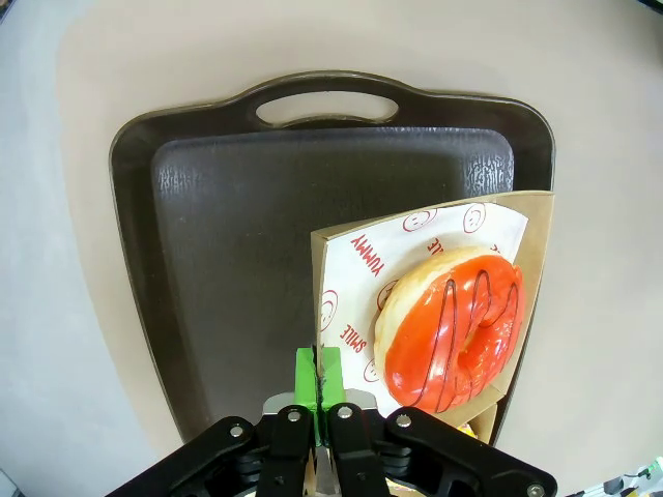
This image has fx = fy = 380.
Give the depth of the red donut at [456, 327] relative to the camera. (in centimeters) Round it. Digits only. 15
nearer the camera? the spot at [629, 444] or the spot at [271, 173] spot at [271, 173]
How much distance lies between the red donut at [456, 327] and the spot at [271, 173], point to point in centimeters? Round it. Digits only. 15
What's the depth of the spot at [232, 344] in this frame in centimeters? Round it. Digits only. 28
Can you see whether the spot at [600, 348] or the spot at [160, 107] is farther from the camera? spot at [600, 348]
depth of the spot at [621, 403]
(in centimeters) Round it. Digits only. 31
